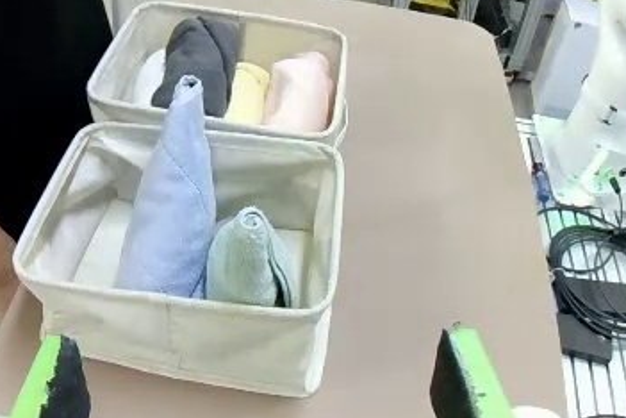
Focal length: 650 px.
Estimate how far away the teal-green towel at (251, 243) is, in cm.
54.8
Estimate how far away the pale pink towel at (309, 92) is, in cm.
80.2
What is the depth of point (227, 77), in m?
0.774
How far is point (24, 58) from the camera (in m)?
0.644
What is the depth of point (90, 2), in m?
0.743
